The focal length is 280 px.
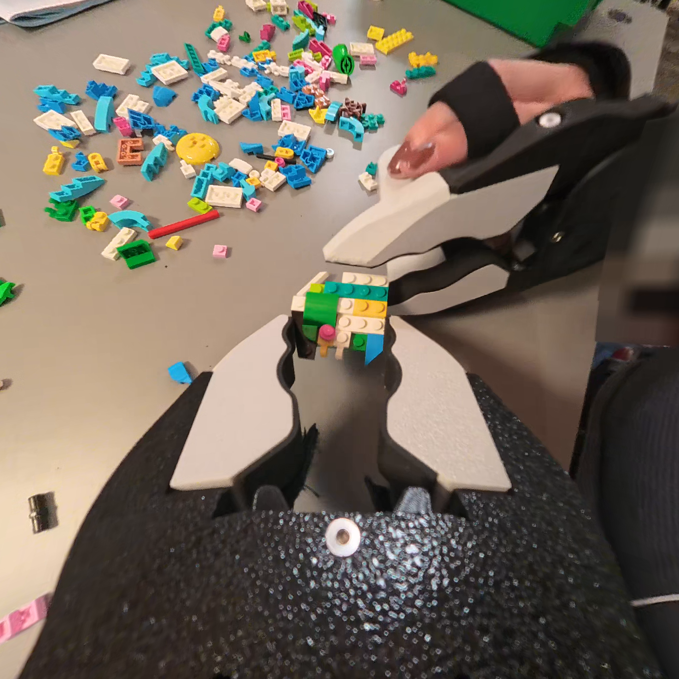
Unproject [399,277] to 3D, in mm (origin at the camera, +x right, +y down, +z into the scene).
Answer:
(34, -35, 161)

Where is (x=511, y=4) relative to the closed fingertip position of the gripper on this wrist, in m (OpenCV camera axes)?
(0.196, -0.373, 0.181)

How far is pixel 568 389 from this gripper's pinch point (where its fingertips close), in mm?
156

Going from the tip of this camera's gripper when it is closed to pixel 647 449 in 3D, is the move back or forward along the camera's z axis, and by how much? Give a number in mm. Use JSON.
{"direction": "forward", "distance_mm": 54}

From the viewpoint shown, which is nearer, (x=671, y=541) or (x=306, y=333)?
(x=306, y=333)

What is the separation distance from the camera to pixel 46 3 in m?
0.264

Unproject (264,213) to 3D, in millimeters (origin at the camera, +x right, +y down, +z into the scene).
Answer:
(-55, -93, 210)

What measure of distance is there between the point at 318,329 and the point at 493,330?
0.126 meters

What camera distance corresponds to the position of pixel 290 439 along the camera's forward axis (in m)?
0.071

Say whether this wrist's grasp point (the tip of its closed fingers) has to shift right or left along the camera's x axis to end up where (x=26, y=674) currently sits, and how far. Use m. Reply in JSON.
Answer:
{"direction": "left", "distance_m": 0.043}

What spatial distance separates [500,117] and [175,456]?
154 millimetres

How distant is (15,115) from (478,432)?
0.377 m

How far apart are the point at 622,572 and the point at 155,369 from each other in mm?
315

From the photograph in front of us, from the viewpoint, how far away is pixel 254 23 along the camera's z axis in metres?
0.301

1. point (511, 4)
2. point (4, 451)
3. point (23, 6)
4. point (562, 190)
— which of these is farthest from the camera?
point (511, 4)

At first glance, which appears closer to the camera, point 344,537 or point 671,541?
point 344,537

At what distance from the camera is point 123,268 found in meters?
0.182

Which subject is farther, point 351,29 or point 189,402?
point 351,29

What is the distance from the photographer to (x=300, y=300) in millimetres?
142

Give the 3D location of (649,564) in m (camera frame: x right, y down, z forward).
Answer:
(0.187, 0.136, 0.172)

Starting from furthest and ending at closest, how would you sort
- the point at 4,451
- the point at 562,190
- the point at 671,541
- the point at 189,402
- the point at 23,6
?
the point at 23,6, the point at 671,541, the point at 4,451, the point at 562,190, the point at 189,402

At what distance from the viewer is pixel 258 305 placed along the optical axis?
18.2cm

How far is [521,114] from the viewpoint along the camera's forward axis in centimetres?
11.7

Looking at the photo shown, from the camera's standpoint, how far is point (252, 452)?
0.068 metres

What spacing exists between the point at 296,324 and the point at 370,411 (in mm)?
67

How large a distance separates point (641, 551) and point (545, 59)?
0.281 meters

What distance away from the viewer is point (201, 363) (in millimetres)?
165
